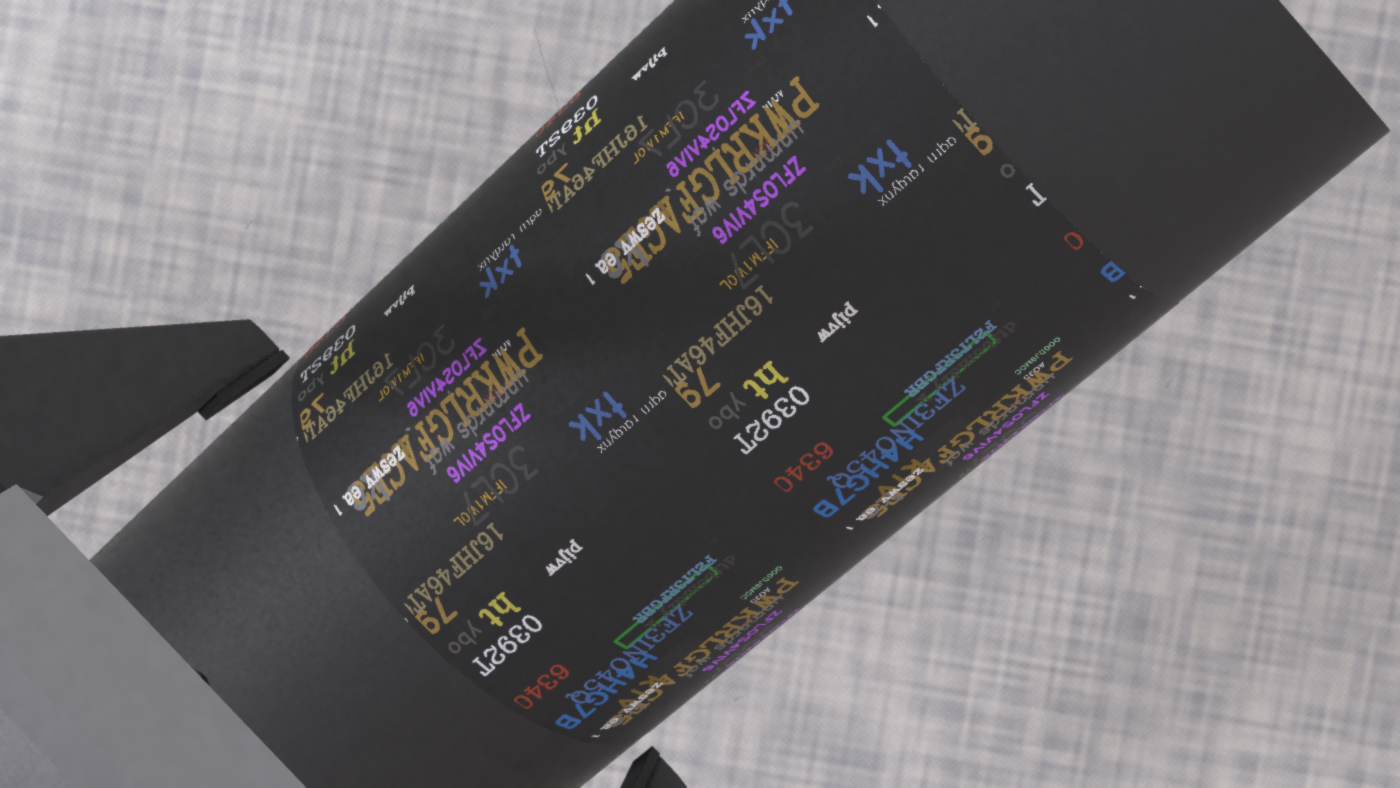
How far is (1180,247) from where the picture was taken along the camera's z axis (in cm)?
30.2

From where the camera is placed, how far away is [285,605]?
0.328 m

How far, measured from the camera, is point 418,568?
0.320m

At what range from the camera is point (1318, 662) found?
540 mm

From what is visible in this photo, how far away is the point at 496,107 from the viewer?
1.760 ft

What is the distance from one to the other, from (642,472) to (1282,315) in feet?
0.916

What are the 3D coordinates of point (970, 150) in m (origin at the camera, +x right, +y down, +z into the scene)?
(0.037, -0.033, 0.288)

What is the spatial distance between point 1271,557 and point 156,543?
0.998ft

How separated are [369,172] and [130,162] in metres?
0.061

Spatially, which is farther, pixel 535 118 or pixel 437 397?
pixel 535 118

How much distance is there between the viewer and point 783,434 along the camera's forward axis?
30.6 centimetres

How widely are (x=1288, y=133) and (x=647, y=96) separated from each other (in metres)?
0.092

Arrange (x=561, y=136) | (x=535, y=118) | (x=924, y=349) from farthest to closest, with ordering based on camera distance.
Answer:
(x=535, y=118), (x=561, y=136), (x=924, y=349)

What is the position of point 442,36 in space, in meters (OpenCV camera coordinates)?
(-0.066, -0.091, 0.536)

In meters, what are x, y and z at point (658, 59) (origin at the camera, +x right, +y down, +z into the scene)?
(-0.006, -0.050, 0.314)

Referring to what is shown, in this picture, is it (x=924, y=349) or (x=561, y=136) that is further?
(x=561, y=136)

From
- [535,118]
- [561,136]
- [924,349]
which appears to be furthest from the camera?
[535,118]

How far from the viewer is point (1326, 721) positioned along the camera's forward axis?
540 millimetres

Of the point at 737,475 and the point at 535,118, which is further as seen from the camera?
the point at 535,118

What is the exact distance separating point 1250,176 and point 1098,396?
24.6cm

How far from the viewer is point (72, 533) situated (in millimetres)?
539

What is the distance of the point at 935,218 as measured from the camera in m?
0.292

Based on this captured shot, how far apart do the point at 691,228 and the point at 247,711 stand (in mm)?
106
